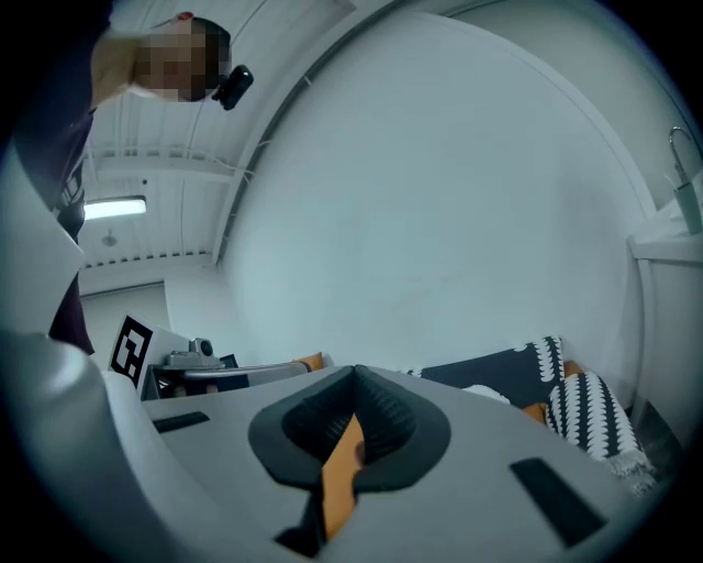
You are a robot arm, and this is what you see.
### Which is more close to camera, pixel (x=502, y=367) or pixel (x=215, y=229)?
Pixel (x=502, y=367)

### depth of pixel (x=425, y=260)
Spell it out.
Sixty-four centimetres

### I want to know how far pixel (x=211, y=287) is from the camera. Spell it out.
Two hundred sixty-seven centimetres

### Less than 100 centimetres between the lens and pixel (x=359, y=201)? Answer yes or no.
Yes

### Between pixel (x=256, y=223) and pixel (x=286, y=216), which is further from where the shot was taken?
Pixel (x=256, y=223)

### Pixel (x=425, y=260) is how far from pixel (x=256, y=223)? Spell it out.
One hundred seventy-six centimetres

